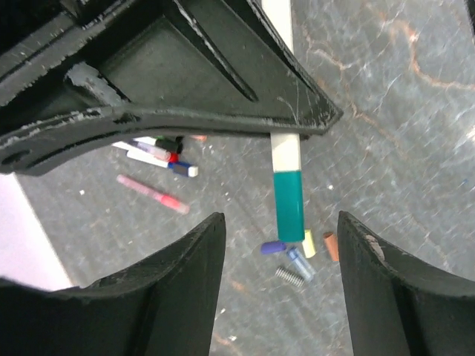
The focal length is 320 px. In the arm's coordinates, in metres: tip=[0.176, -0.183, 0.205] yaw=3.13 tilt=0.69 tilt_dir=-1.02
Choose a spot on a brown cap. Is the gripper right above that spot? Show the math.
Brown cap: pixel (329, 235)
Where the gripper would land: (361, 141)
Error right in the picture ≈ -0.028 m
Error up in the picture ≈ -0.109 m
Picture right, in the arm's axes = (cos(yaw), sin(yaw)) = (cos(3.13), sin(3.13)) = (-1.000, 0.012)
Picture up, in the arm's axes = (-sin(yaw), cos(yaw)) = (-0.012, -1.000)
Move = error right × picture right + error up × picture up = -0.028 × (-1.000, 0.012) + (-0.109) × (-0.012, -1.000) = (0.029, 0.109) m
New position = tip + move = (0.176, -0.183) + (0.029, 0.109) = (0.205, -0.074) m
Length of the move = √(0.029² + 0.109²) = 0.113 m
Lined up (within 0.02 m)? 0.113 ≥ 0.02, so no
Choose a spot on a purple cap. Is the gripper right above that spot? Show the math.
Purple cap: pixel (267, 250)
Where the gripper would land: (361, 141)
Error right in the picture ≈ -0.101 m
Error up in the picture ≈ -0.140 m
Picture right, in the arm's axes = (cos(yaw), sin(yaw)) = (cos(3.13), sin(3.13)) = (-1.000, 0.012)
Picture up, in the arm's axes = (-sin(yaw), cos(yaw)) = (-0.012, -1.000)
Move = error right × picture right + error up × picture up = -0.101 × (-1.000, 0.012) + (-0.140) × (-0.012, -1.000) = (0.103, 0.139) m
New position = tip + move = (0.176, -0.183) + (0.103, 0.139) = (0.279, -0.044) m
Length of the move = √(0.103² + 0.139²) = 0.173 m
Lined up (within 0.02 m)? 0.173 ≥ 0.02, so no
